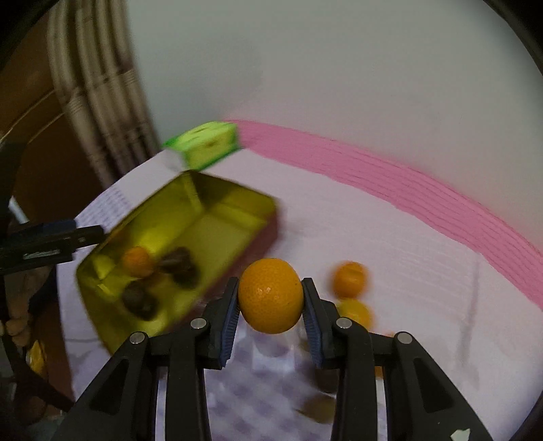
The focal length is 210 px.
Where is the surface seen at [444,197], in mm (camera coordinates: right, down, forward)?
(310, -59, 273)

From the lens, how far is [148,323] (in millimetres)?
186

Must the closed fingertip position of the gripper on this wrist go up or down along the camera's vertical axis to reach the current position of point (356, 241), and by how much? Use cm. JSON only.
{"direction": "up", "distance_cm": 2.3}

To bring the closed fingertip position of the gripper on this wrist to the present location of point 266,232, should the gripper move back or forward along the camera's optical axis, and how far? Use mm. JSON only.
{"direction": "forward", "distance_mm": 84}

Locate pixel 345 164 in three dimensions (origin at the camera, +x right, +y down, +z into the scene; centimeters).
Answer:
(13.8, -11.9, 35.0)

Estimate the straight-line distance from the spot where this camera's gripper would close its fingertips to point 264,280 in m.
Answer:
0.037

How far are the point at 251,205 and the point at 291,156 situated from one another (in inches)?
6.95

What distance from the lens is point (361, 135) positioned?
1.211 ft

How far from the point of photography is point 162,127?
904mm

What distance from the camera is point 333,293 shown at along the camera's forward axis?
0.197 meters

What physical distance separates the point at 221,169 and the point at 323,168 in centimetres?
18.6

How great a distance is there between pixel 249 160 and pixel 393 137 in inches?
11.27

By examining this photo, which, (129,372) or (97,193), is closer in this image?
(129,372)

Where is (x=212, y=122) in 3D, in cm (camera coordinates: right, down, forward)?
(-12.2, -23.0, 39.4)

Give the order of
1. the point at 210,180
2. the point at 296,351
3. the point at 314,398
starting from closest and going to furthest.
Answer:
the point at 314,398 < the point at 296,351 < the point at 210,180

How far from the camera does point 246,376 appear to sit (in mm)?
148

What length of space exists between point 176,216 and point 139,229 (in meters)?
0.060

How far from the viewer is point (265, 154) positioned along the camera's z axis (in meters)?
0.394

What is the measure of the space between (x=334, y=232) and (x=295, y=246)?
0.054m

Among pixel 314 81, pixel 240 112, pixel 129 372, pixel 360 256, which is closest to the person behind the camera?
pixel 129 372

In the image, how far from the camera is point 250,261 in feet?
0.679

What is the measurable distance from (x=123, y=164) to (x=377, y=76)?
1184 mm

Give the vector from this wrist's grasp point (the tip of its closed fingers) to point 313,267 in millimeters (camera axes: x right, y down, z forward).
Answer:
(46, 4, 91)

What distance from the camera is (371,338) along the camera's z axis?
0.225 ft

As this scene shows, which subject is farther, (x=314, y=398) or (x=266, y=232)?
(x=266, y=232)

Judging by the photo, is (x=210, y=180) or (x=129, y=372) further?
(x=210, y=180)

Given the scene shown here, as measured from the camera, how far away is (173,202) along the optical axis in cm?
29.8
